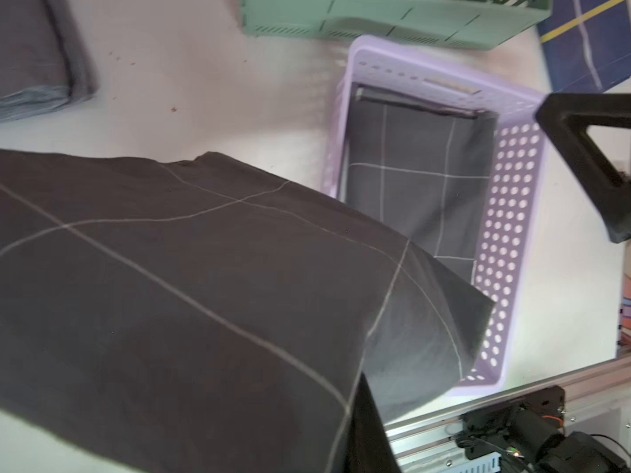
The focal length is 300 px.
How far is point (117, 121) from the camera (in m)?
0.297
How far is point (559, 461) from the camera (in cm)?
37.3
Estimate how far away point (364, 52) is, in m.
0.280
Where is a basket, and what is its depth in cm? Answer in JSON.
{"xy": [287, 8], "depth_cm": 28.0}
